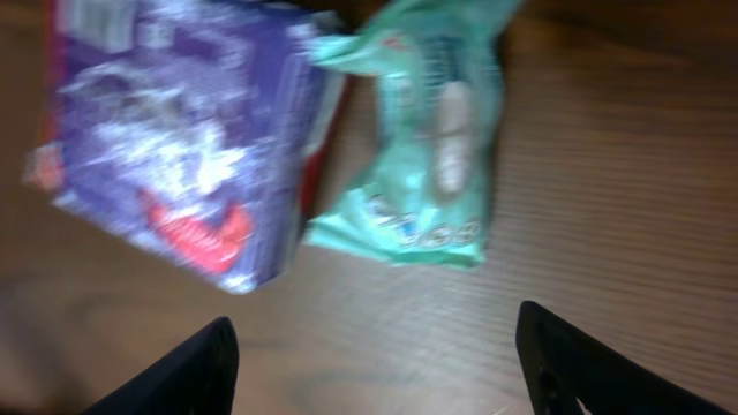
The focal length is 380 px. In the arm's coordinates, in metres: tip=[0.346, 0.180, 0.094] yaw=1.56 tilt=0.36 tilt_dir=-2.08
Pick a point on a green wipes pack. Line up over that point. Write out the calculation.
Green wipes pack: pixel (408, 217)
Going straight down, the gripper lands at: (415, 252)
Error right in the picture ≈ -0.003 m
Error up in the picture ≈ 0.016 m
Picture right, in the arm's axes = (cos(yaw), sin(yaw)) = (cos(1.56), sin(1.56)) = (0.011, 1.000)
Picture up, in the arm's axes = (-sin(yaw), cos(yaw)) = (-1.000, 0.011)
Move = error right × picture right + error up × picture up = -0.003 × (0.011, 1.000) + 0.016 × (-1.000, 0.011) = (-0.016, -0.003) m
New position = tip + move = (0.346, 0.180) + (-0.016, -0.003) = (0.330, 0.177) m
Length of the move = √((-0.016)² + (-0.003)²) = 0.016 m
Lined up before moving (within 0.02 m)? 0.016 < 0.02, so yes
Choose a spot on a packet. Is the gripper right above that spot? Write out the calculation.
Packet: pixel (193, 99)
Going straight down, the gripper lands at: (415, 252)
Error right in the picture ≈ -0.085 m
Error up in the picture ≈ 0.061 m
Picture right, in the arm's axes = (cos(yaw), sin(yaw)) = (cos(1.56), sin(1.56)) = (0.011, 1.000)
Picture up, in the arm's axes = (-sin(yaw), cos(yaw)) = (-1.000, 0.011)
Move = error right × picture right + error up × picture up = -0.085 × (0.011, 1.000) + 0.061 × (-1.000, 0.011) = (-0.062, -0.084) m
New position = tip + move = (0.346, 0.180) + (-0.062, -0.084) = (0.284, 0.096) m
Length of the move = √((-0.062)² + (-0.084)²) = 0.104 m
Lined up (within 0.02 m)? 0.104 ≥ 0.02, so no
